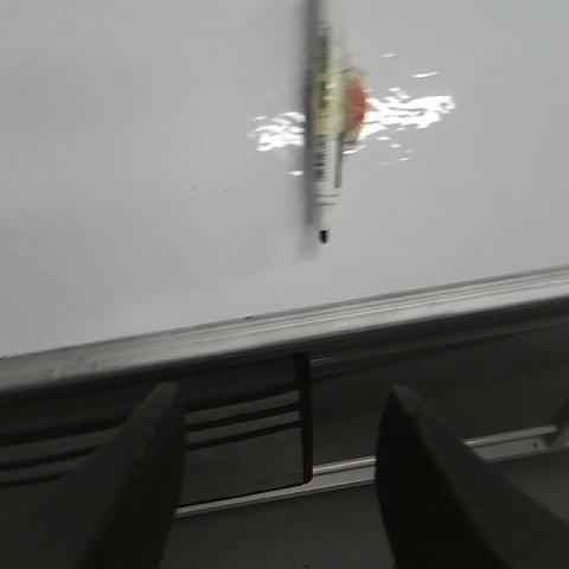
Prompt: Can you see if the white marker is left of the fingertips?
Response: no

